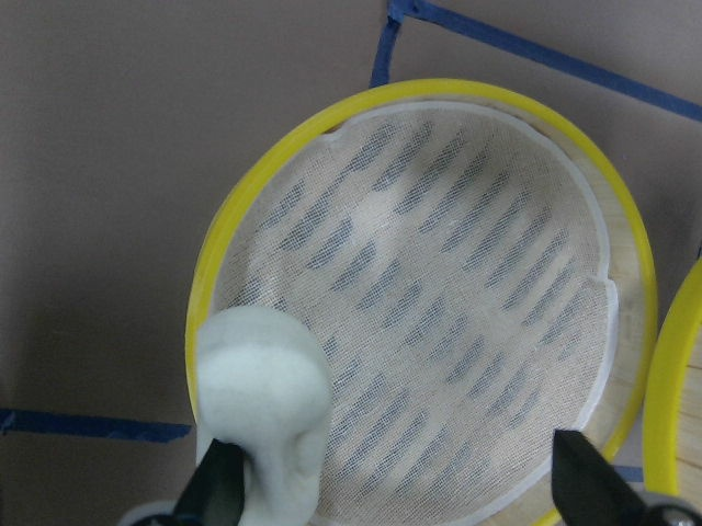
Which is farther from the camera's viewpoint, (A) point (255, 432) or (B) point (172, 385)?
(B) point (172, 385)

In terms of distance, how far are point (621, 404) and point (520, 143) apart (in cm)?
14.0

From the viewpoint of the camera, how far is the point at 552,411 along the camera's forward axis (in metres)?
0.269

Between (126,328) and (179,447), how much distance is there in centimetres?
6.6

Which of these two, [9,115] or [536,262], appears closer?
[9,115]

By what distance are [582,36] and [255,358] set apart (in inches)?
10.46

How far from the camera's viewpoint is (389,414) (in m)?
0.255

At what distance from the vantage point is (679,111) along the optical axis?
315 mm

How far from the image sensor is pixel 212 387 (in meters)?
0.154

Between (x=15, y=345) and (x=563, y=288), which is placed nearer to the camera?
(x=15, y=345)

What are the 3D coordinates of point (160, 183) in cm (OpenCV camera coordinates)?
(-9.1, -3.9, 24.0)

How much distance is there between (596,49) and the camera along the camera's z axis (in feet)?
0.968

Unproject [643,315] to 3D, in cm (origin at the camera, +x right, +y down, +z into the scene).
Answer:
(14.4, 2.5, 25.2)

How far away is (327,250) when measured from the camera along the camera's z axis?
240 millimetres

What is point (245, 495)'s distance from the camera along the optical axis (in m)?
0.156

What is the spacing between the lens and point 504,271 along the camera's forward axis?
0.873ft

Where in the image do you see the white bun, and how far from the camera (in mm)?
(263,404), 154 mm

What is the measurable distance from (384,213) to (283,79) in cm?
8.3
